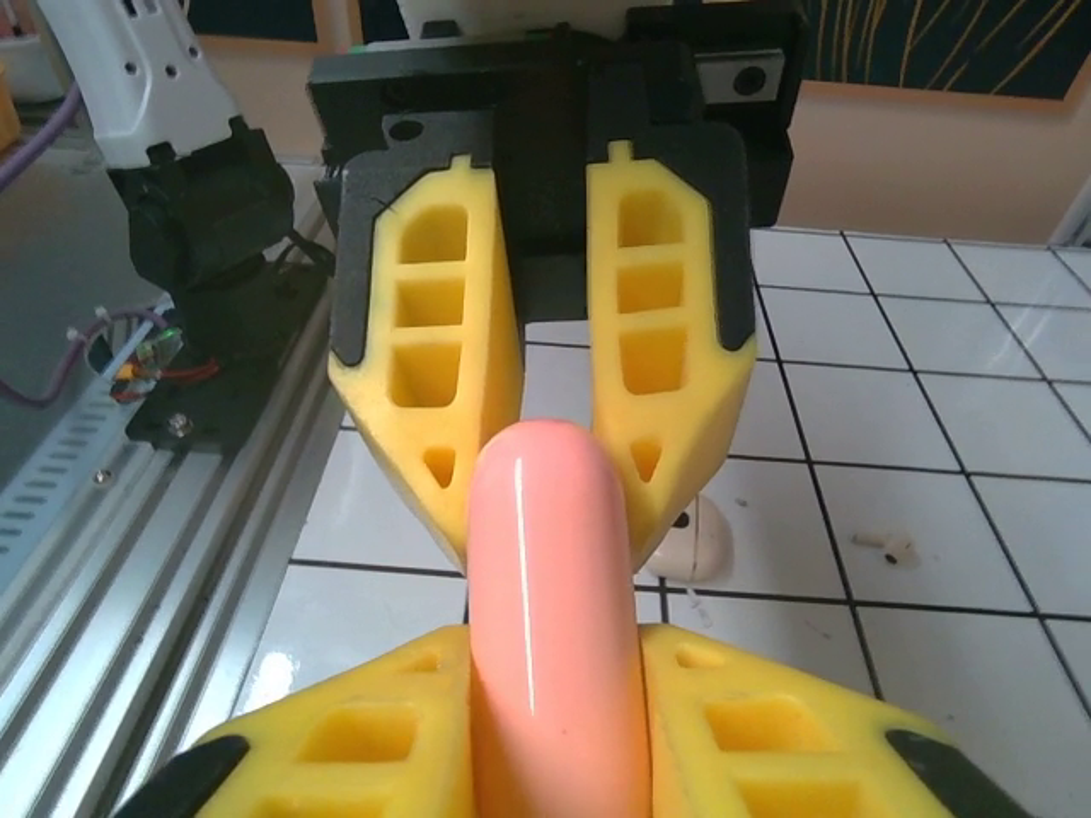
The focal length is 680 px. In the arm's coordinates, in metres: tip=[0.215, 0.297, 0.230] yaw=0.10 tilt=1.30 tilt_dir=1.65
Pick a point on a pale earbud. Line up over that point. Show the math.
Pale earbud: at (882, 544)
Spot straight below the gripper: (560, 664)
Gap right in the image ≈ 0.208 m
Gap up in the image ≈ 0.187 m
Image right, in the arm's axes = (cos(yaw), sin(yaw)) = (cos(0.10), sin(0.10)) = (0.995, 0.100)
Image up, in the arm's axes = (-sin(yaw), cos(yaw)) = (-0.100, 0.995)
Move = gap right × image right + gap up × image up = 0.208 × (0.995, 0.100) + 0.187 × (-0.100, 0.995) = (0.188, 0.207) m
New position = tip + move = (0.215, 0.297) + (0.188, 0.207) = (0.403, 0.504) m
Length of the move = √(0.188² + 0.207²) = 0.280 m
Lined up already (within 0.02 m)? 0.280 ≥ 0.02, so no
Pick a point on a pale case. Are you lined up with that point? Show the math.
Pale case: at (703, 541)
Spot straight below the gripper: (560, 664)
Gap right in the image ≈ 0.099 m
Gap up in the image ≈ 0.176 m
Image right, in the arm's axes = (cos(yaw), sin(yaw)) = (cos(0.10), sin(0.10)) = (0.995, 0.100)
Image up, in the arm's axes = (-sin(yaw), cos(yaw)) = (-0.100, 0.995)
Move = gap right × image right + gap up × image up = 0.099 × (0.995, 0.100) + 0.176 × (-0.100, 0.995) = (0.081, 0.185) m
New position = tip + move = (0.215, 0.297) + (0.081, 0.185) = (0.296, 0.482) m
Length of the move = √(0.081² + 0.185²) = 0.202 m
Lined up (within 0.02 m)? 0.202 ≥ 0.02, so no
